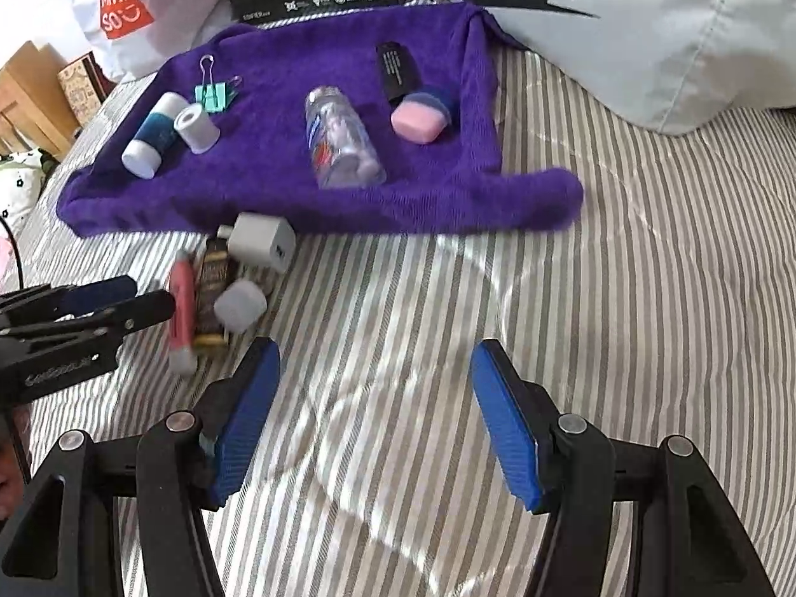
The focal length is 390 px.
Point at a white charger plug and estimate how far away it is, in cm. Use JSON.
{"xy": [258, 241], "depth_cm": 20.8}
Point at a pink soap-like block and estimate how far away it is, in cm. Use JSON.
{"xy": [418, 123], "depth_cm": 23.3}
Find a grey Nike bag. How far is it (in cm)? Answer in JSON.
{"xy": [624, 4], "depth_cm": 16.2}
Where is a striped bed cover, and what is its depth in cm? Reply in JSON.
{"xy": [592, 322], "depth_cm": 16.9}
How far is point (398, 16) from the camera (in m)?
0.293
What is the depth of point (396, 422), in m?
0.168
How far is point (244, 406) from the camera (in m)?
0.084
